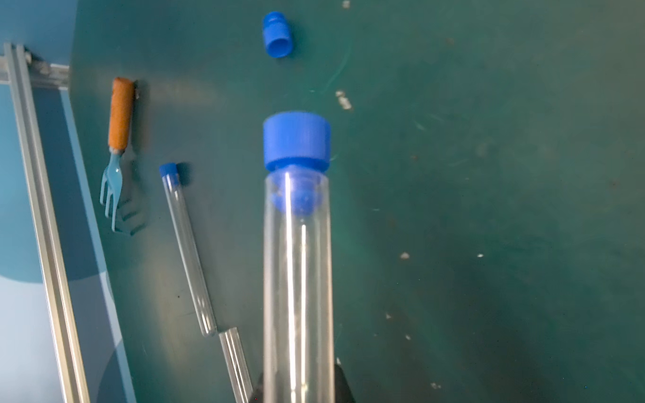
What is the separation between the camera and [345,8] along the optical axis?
0.519ft

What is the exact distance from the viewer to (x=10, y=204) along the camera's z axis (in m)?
0.47

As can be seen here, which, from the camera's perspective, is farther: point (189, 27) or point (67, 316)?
point (67, 316)

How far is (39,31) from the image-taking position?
0.51 meters

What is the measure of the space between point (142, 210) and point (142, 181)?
3.4 centimetres

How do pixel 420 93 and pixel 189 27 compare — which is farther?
pixel 189 27

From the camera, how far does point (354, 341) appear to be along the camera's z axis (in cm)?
17.7

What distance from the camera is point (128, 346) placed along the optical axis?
0.48m

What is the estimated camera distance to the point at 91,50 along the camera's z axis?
46.1 centimetres

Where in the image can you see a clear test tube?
(299, 279)

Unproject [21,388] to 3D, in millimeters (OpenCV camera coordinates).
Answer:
(-434, 251, 423)

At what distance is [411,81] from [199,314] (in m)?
0.24

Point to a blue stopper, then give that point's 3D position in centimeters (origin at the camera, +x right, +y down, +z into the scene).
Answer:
(167,168), at (-14.9, -2.8, 29.1)

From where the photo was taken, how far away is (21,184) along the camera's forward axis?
0.49m

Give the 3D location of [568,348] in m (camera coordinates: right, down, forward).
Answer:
(0.083, 0.046, 0.116)

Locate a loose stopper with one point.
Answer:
[277,34]

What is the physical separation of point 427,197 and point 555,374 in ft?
0.23

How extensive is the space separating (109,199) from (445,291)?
42.0 cm

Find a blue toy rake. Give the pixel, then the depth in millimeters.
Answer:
[118,151], 369 millimeters

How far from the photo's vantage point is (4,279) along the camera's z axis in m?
0.44

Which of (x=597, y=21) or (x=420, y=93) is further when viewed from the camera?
(x=420, y=93)
